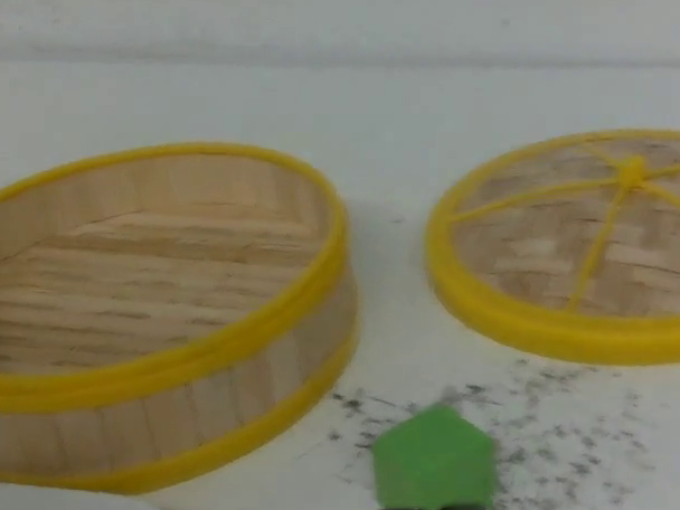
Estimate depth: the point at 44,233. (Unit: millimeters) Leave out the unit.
577
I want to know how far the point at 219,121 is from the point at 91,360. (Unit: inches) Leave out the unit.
13.2
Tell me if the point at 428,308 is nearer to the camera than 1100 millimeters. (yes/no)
yes
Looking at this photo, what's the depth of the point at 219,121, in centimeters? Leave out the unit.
77.3
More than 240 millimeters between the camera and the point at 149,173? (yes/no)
yes
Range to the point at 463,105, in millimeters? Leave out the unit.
736
